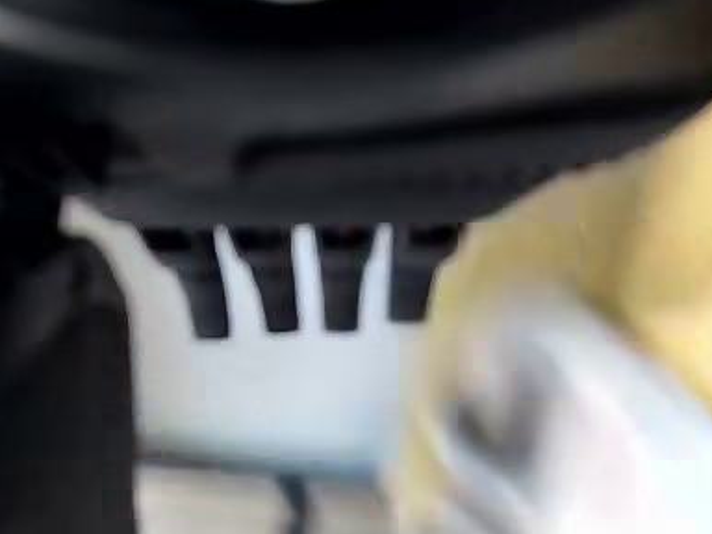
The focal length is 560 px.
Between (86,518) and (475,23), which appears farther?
(86,518)

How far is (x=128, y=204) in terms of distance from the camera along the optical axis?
6.8 centimetres

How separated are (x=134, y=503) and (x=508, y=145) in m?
0.077

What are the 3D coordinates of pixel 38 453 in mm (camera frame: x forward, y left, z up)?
(65, 39, -23)

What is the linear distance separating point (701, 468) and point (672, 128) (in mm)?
185

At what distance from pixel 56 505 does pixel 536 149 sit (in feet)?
0.242

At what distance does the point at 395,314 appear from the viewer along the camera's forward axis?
12.5 centimetres

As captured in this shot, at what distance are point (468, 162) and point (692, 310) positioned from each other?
0.568 ft

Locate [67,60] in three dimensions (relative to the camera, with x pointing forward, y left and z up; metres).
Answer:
(0.050, 0.025, 0.018)

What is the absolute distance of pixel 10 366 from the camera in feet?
0.197

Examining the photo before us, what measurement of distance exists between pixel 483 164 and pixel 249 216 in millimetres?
29

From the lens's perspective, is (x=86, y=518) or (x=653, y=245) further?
(x=653, y=245)

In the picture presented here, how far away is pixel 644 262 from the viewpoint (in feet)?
0.749

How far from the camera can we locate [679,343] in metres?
0.205

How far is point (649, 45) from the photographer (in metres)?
0.054

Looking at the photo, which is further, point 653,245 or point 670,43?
point 653,245

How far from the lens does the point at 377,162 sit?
0.064 m

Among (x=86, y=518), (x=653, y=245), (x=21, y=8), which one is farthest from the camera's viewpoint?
(x=653, y=245)

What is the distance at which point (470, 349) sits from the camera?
1.049 feet

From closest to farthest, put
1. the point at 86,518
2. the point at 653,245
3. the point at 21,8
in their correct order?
the point at 21,8 < the point at 86,518 < the point at 653,245

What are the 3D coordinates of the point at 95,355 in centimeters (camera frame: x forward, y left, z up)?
(7.3, 3.5, -1.2)

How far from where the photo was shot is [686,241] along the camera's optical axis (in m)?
0.204
